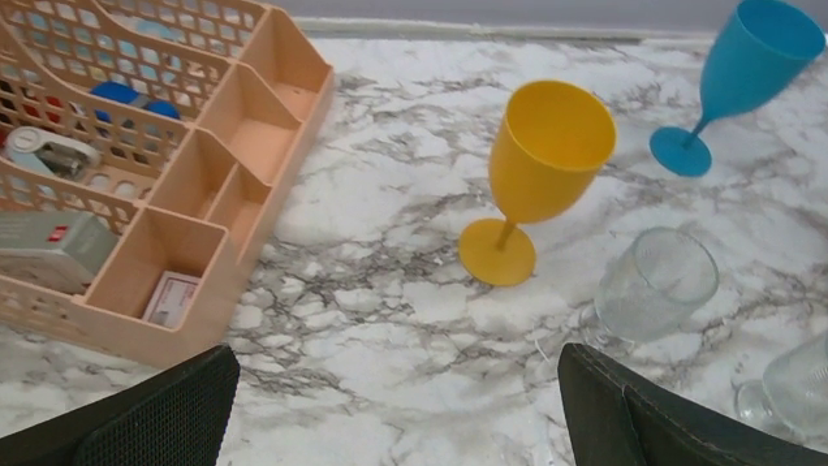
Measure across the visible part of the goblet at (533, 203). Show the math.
Real size ~ 18.2 cm
Edges: (504, 286), (575, 86)
Size in the image = sqrt((575 - 504)**2 + (286 - 86)**2) = 212 px
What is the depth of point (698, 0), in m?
0.738
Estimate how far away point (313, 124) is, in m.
0.533
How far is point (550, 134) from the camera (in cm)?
43.2
